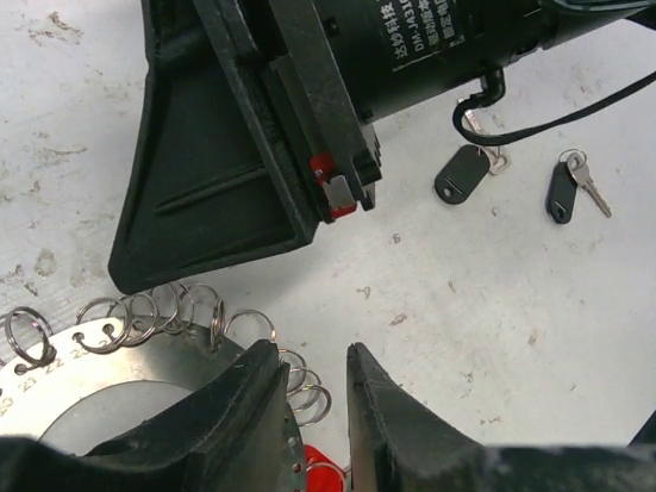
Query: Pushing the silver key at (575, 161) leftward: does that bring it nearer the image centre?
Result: yes
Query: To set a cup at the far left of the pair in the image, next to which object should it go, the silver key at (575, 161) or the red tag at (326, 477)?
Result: the red tag
